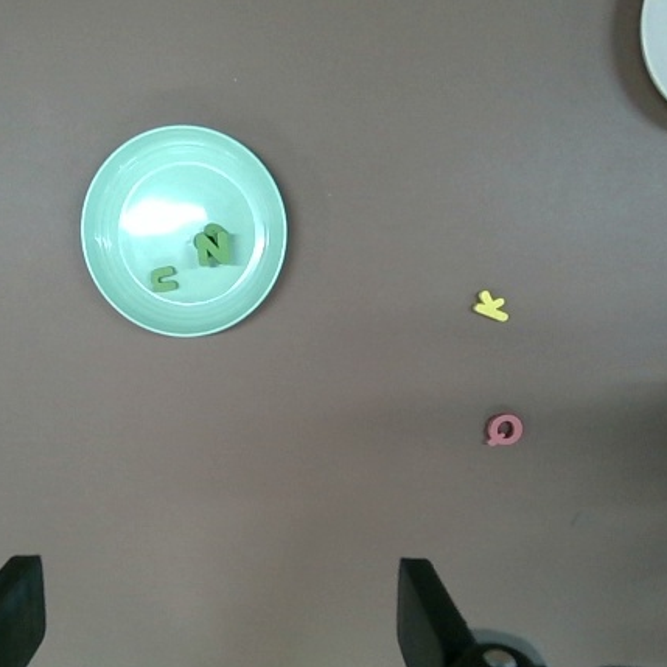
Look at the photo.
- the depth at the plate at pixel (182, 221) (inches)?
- Estimated at 23.5 in.
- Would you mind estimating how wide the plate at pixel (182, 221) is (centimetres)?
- Roughly 19.9 cm.
